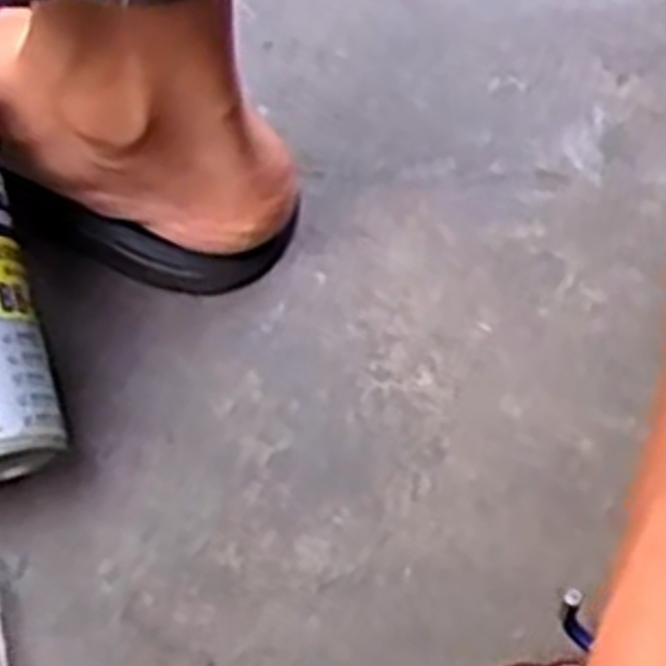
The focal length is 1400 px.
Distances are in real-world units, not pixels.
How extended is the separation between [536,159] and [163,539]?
249mm

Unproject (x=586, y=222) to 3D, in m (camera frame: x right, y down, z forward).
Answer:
(0.113, -0.049, 0.626)

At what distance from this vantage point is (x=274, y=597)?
52.6 centimetres

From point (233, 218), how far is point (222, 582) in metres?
0.146

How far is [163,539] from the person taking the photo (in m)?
0.534

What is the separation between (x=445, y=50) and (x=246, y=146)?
0.168 meters

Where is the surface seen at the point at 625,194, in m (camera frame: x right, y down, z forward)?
(0.132, -0.062, 0.637)

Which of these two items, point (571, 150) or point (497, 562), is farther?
point (571, 150)

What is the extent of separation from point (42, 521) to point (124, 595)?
4.5 centimetres

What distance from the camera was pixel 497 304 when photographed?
601 millimetres

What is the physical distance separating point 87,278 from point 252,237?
72mm

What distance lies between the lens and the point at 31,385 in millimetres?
501

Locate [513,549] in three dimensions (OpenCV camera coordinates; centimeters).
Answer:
(7.1, 8.5, 54.6)

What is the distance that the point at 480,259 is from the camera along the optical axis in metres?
0.612

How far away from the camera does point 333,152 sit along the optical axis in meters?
0.636

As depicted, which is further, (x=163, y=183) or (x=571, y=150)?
(x=571, y=150)

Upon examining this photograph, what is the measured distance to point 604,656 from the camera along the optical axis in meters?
0.332

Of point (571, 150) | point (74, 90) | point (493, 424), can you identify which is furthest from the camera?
point (571, 150)

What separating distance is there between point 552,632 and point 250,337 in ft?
0.570

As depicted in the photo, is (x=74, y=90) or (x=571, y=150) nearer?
(x=74, y=90)

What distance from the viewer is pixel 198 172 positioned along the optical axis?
21.35 inches

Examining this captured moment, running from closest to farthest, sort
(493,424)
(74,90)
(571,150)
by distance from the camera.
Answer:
(74,90), (493,424), (571,150)

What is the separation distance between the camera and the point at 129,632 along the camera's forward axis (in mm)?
517
